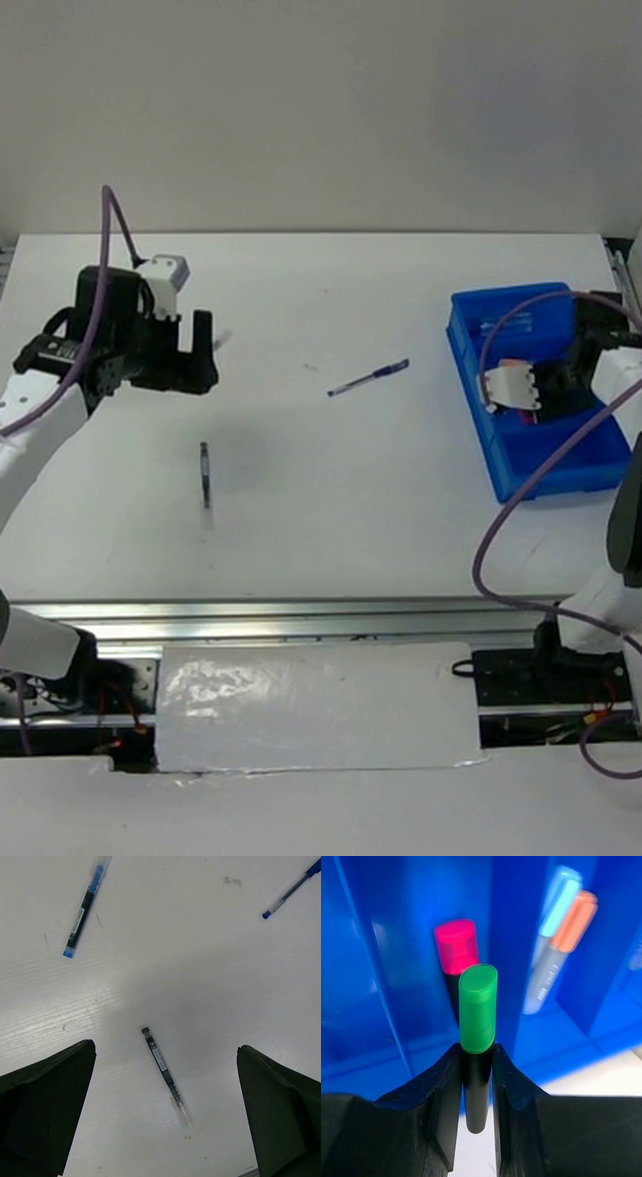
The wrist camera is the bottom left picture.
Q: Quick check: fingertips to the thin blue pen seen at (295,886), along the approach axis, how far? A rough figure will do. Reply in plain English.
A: In the pointing direction, the distance still to close between the jaws and the thin blue pen seen at (295,886) is 28 centimetres.
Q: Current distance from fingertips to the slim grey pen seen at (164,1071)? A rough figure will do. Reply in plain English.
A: The slim grey pen seen at (164,1071) is located 19 centimetres from the end effector's fingertips.
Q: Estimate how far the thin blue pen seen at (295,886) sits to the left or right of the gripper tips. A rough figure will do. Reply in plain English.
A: The TCP must translate sideways to align with the thin blue pen seen at (295,886), by 17 centimetres to the right.
